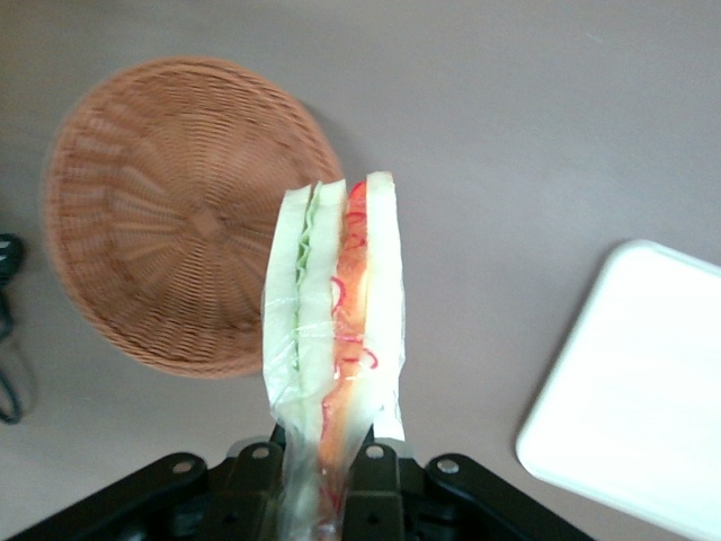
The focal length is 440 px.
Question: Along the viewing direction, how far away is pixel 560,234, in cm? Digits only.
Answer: 42.5

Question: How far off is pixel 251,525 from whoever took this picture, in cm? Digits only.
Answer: 8.3

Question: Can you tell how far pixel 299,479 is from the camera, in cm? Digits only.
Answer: 12.2

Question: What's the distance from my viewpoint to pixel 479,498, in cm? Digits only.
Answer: 9.6

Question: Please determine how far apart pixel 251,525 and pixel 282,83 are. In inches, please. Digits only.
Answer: 16.3

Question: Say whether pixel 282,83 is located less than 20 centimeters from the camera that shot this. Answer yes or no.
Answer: no

